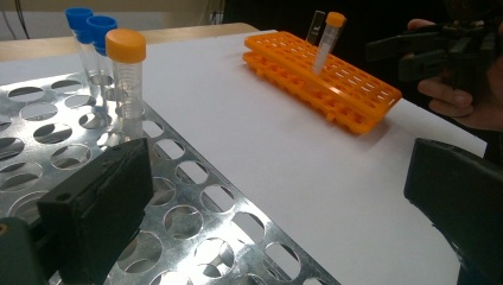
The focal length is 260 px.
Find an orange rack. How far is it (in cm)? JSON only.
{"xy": [354, 97], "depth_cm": 35.7}
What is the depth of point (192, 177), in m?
0.152
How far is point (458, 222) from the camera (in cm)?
7.4
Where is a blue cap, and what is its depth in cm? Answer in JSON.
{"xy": [102, 24], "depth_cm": 15.7}
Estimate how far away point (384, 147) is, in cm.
36.3
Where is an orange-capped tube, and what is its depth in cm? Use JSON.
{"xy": [126, 44], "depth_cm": 13.9}
